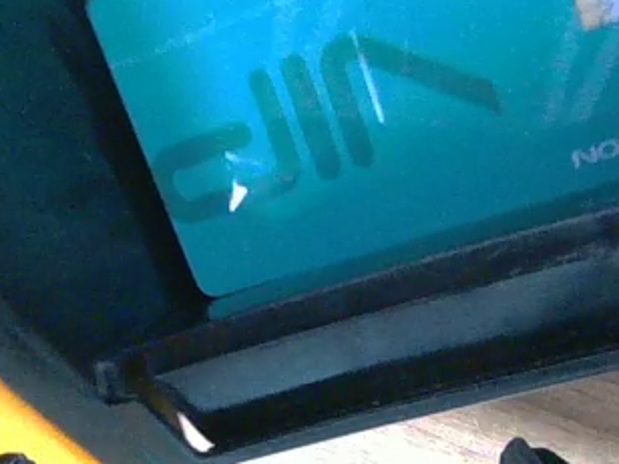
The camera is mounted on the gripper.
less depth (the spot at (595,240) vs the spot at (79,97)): The spot at (595,240)
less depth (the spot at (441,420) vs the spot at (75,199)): The spot at (75,199)
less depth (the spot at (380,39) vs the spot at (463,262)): The spot at (463,262)
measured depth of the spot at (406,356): 102 mm
